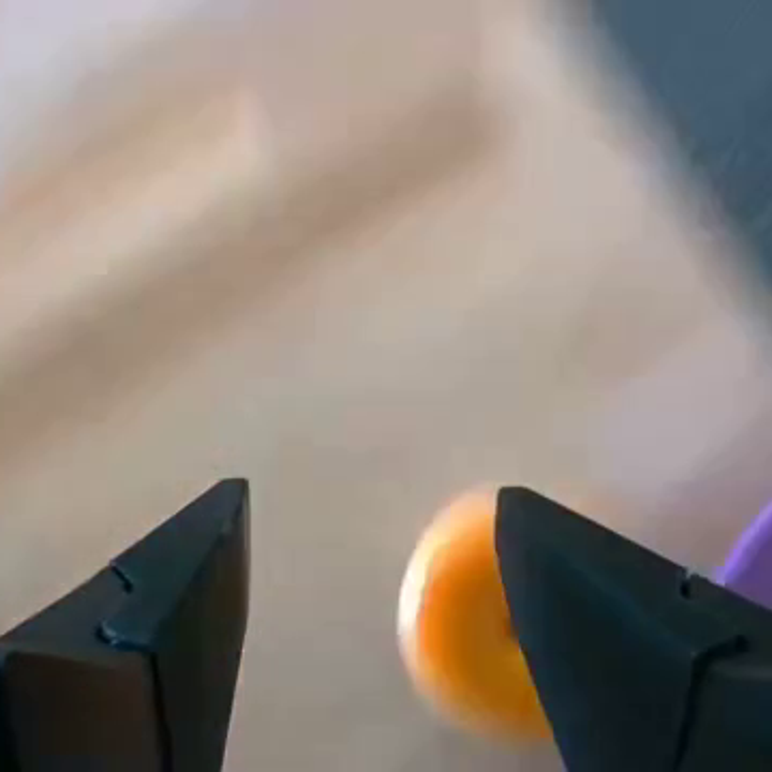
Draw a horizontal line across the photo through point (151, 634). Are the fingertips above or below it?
above
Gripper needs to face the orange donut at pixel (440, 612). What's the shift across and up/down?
20 millimetres to the right and 54 millimetres down
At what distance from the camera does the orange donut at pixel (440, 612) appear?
around 172 millimetres
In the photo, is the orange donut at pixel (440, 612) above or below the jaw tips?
below
